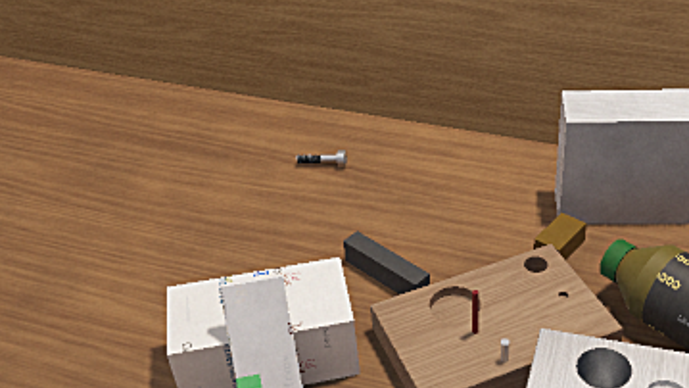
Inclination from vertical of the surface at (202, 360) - 0 deg
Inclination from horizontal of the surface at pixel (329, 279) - 0 deg
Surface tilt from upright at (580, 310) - 90 deg
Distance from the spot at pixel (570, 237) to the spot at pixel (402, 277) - 5 in
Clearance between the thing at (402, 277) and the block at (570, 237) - 3 in
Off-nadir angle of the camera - 52 deg
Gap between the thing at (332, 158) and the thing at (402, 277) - 4 in
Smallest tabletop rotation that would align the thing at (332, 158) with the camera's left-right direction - 6 deg
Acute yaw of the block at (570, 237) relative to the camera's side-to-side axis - 47 deg
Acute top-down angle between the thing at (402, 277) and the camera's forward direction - 40 deg
